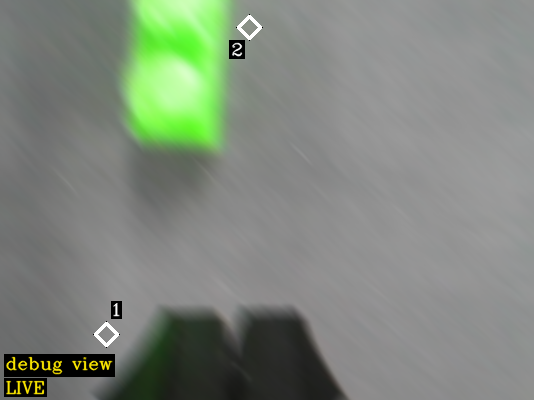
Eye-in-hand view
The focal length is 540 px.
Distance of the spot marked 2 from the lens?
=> 23.3 centimeters
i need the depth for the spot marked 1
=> 23.4 centimeters
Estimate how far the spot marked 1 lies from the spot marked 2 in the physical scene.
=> 14.7 centimeters
